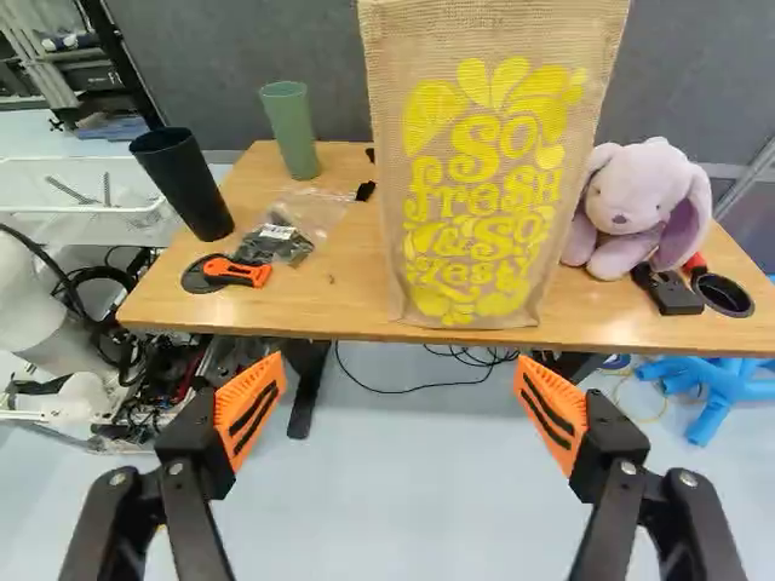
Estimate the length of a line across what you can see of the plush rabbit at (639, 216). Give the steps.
Actual size ≈ 17.8 cm
Edges: (631, 269), (652, 138)
Size in the image = √((652 − 631)² + (269 − 138)²) = 133 px
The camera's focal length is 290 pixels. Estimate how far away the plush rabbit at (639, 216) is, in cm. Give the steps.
Depth = focal length × actual size ÷ size in the image = 290 × 17.8 ÷ 133 = 38.8 cm
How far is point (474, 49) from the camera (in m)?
0.20
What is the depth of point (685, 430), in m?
0.95
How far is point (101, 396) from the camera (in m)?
0.59
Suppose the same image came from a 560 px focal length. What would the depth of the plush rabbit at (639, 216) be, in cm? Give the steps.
Depth = focal length × actual size ÷ size in the image = 560 × 17.8 ÷ 133 = 74.9 cm
